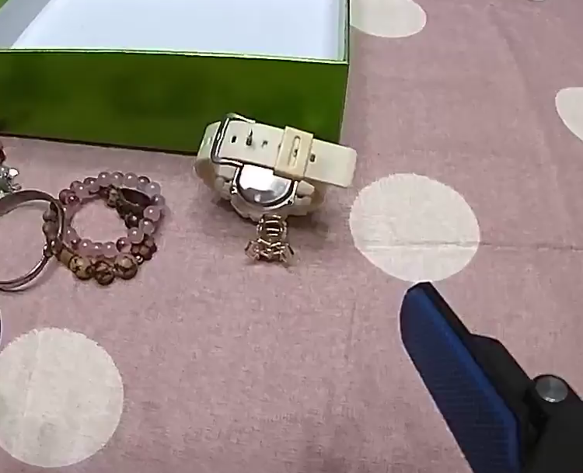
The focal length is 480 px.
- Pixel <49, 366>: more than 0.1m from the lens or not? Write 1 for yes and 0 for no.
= 1
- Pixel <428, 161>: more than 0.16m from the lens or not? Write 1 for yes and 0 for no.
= 1
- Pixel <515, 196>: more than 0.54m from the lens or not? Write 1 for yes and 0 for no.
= 0
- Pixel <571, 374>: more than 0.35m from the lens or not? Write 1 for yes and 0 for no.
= 0
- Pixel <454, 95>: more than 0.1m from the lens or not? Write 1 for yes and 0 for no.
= 1
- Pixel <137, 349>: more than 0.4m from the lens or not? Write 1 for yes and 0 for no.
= 0
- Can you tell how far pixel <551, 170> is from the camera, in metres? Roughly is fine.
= 0.28
